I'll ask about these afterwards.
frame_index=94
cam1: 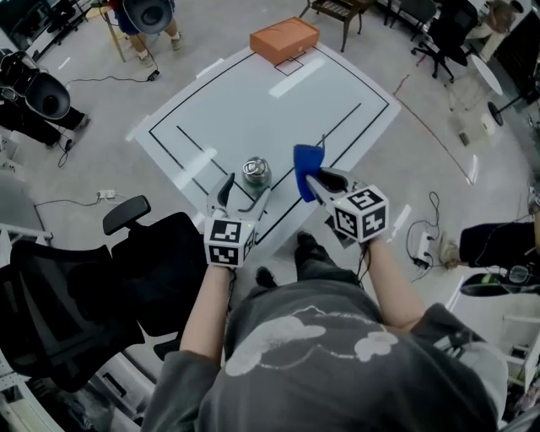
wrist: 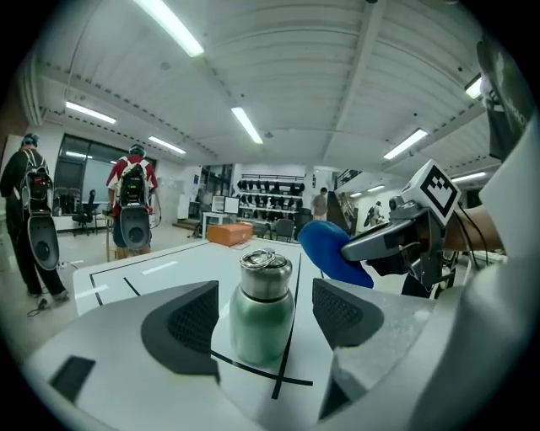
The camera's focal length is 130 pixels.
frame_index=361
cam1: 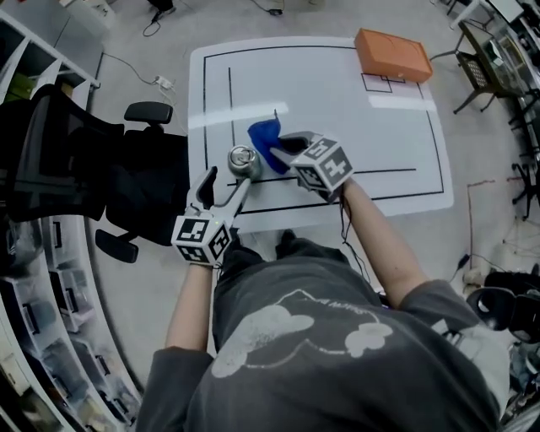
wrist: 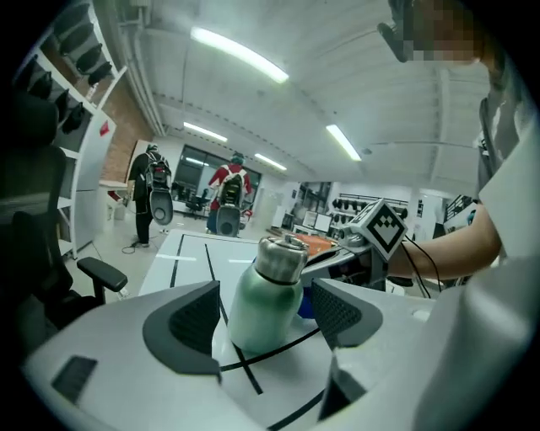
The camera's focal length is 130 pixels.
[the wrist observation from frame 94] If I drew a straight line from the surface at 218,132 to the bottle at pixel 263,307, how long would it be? Roughly 3.8 m.
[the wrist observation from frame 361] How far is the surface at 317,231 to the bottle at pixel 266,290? Close to 3.3 m.
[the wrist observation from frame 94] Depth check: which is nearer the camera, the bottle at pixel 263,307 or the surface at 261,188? The bottle at pixel 263,307.
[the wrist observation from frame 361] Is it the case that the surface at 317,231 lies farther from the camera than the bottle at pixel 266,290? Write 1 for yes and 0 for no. 1
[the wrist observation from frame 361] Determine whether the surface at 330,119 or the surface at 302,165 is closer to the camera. The surface at 330,119 is closest.
